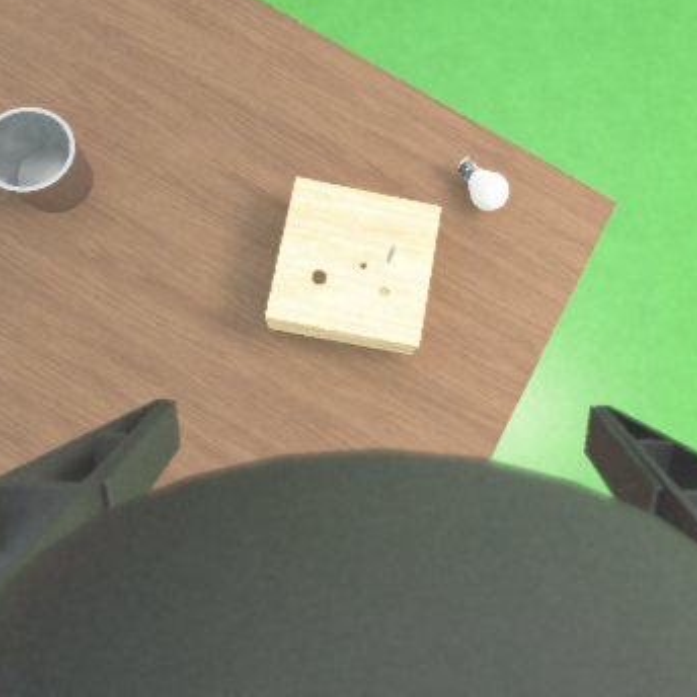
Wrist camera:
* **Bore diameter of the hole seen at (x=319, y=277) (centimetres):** 1.2
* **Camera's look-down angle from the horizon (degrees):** 79
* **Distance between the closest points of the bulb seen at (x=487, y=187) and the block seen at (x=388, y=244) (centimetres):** 3.5
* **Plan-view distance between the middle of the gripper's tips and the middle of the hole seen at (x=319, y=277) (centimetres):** 11.7
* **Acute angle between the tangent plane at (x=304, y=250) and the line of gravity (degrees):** 90
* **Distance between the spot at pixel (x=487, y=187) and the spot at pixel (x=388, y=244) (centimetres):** 9.4
